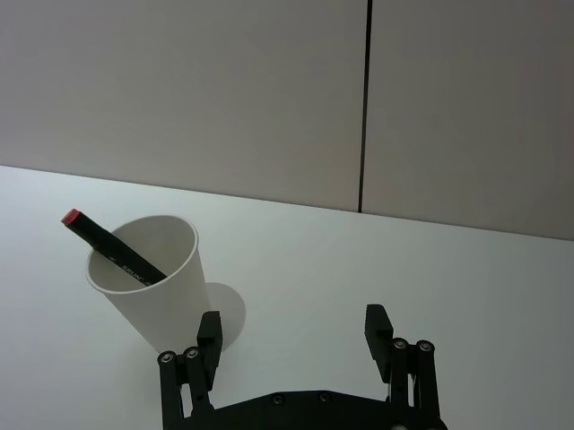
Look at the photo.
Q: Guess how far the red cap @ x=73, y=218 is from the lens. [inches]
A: 10.4
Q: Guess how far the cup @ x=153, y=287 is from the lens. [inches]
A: 9.9
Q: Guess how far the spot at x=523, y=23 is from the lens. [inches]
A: 11.3
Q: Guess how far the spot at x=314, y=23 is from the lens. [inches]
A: 13.3
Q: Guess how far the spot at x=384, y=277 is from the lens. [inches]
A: 15.4
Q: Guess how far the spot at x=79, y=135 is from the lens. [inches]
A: 21.1
